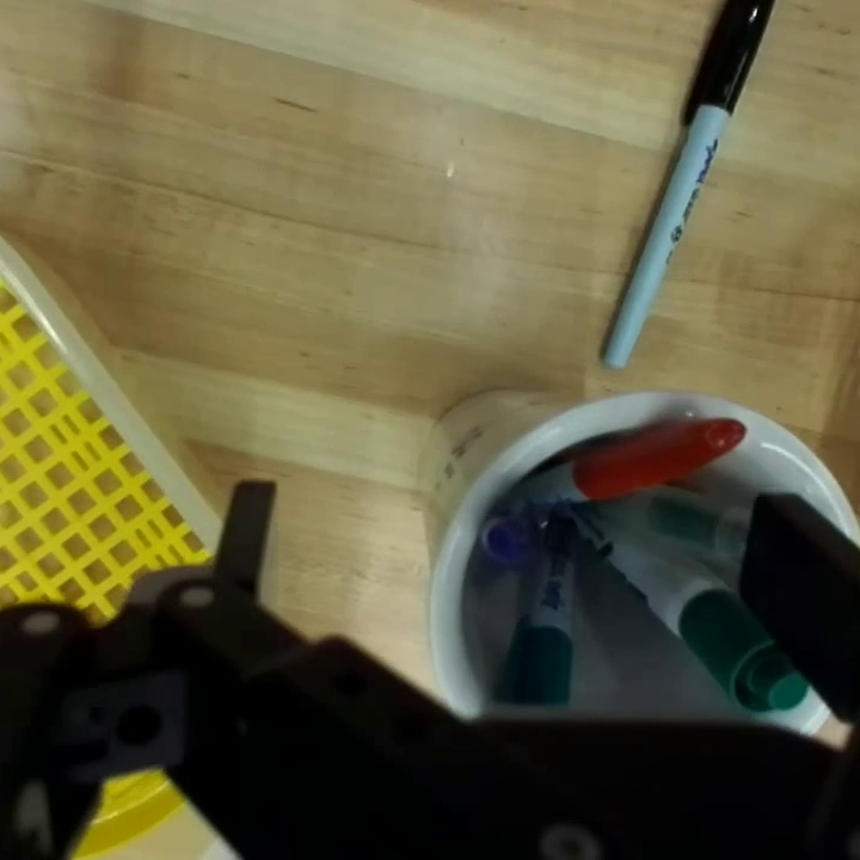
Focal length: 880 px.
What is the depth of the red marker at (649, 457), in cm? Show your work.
Physical span ≈ 4.7 cm
Edges: (526, 498), (744, 427)
Span in the image = √((744 − 526)² + (498 − 427)²) = 229 px
Distance = focal length × physical span ÷ span in the image = 880 × 4.7 ÷ 229 = 18.1 cm
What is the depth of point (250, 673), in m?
0.095
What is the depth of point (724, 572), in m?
0.192
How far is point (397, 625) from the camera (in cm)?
31.6
